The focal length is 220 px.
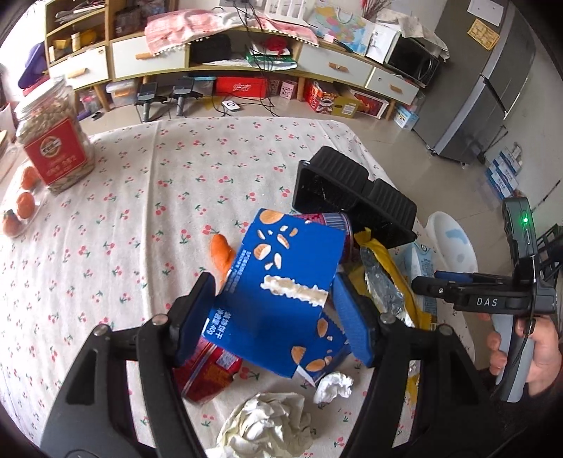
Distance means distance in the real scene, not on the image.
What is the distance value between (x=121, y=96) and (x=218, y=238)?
1.140m

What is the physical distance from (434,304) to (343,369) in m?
0.117

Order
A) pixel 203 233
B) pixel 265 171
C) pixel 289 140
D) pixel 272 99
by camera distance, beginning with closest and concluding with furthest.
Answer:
pixel 203 233, pixel 265 171, pixel 289 140, pixel 272 99

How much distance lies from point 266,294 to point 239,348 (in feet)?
0.110

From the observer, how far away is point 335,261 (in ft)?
0.383

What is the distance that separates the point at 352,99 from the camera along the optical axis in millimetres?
1073

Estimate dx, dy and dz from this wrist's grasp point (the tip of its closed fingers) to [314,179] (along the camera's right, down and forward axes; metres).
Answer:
(0.034, -0.068, 0.039)

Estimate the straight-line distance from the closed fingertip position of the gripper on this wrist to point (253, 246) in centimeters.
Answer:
2.5

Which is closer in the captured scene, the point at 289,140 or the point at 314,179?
the point at 314,179

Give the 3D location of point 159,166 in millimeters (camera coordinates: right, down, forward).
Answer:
(-150, -74, 256)

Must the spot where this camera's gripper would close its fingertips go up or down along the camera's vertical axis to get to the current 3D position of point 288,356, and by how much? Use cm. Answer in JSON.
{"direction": "down", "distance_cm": 3.4}

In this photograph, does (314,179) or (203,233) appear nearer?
(314,179)

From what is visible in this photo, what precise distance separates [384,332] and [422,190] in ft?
3.905

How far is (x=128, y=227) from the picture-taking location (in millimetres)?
201

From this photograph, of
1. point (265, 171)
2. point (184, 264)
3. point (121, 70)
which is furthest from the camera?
point (121, 70)

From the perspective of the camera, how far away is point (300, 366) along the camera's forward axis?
151mm

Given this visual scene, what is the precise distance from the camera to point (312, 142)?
0.354m

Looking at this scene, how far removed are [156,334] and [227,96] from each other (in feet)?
3.944

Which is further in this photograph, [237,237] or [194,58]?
[194,58]

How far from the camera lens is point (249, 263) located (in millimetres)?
118

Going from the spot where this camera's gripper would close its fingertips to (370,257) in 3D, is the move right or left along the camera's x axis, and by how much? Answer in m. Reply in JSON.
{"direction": "right", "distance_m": 0.073}

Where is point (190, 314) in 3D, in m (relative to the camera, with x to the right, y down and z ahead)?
(-0.033, 0.038, 0.078)

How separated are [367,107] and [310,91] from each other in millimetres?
469

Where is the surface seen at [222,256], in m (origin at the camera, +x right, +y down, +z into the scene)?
(-0.047, 0.032, 0.196)

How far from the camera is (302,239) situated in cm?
12.2

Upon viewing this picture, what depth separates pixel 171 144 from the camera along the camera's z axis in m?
0.284

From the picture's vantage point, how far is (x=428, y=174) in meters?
1.083
